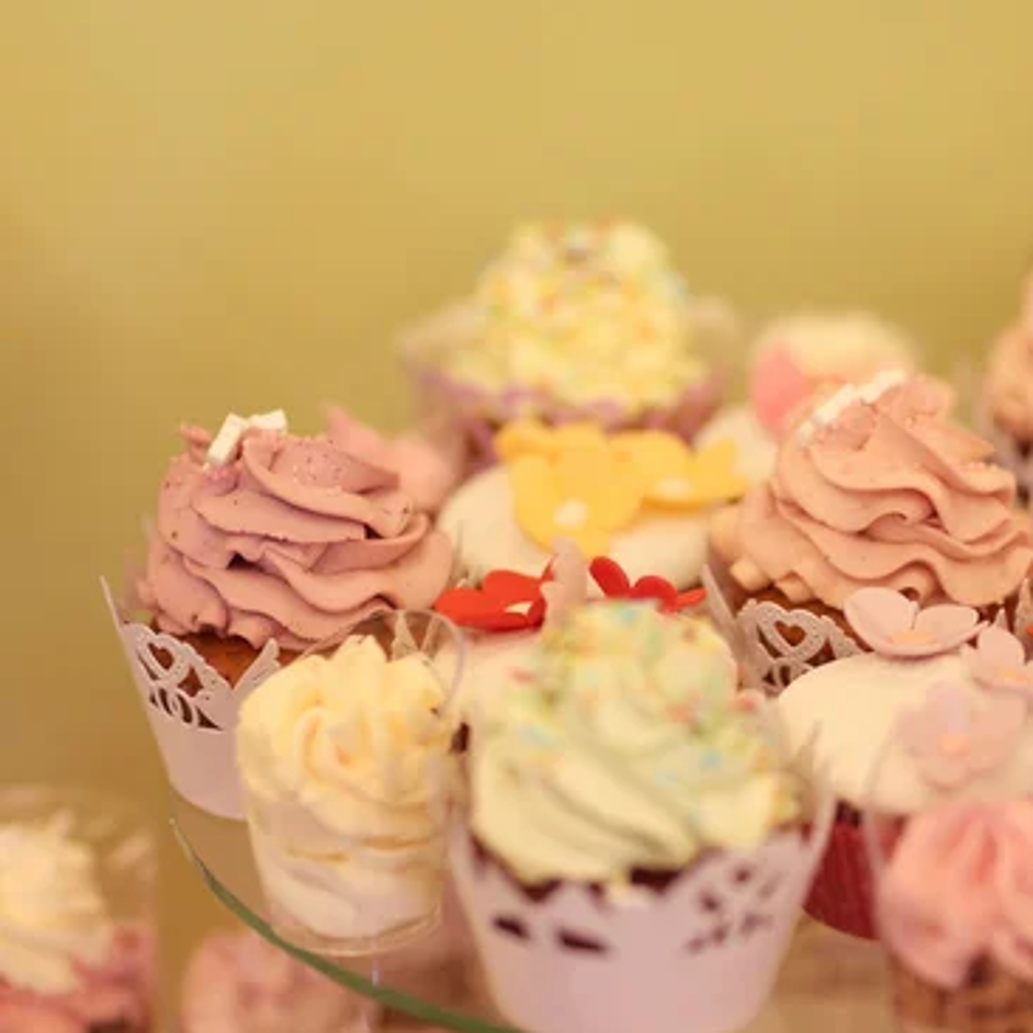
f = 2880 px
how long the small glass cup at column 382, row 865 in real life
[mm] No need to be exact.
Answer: It's 74 millimeters long.
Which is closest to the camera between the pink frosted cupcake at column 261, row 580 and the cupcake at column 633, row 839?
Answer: Looks like the cupcake.
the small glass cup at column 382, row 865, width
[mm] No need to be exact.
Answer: Close to 43 millimeters.
